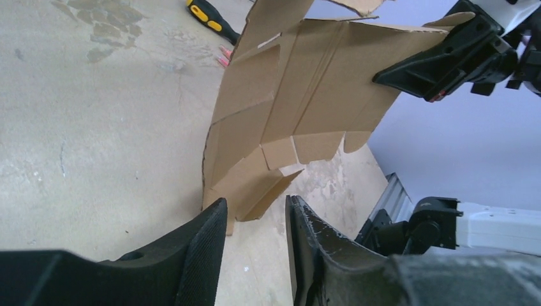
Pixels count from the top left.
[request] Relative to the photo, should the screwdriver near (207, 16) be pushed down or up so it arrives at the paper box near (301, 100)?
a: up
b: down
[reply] b
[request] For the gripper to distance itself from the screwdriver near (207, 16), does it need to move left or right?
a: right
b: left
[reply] a
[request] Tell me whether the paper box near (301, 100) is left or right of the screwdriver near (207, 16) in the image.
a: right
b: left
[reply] a
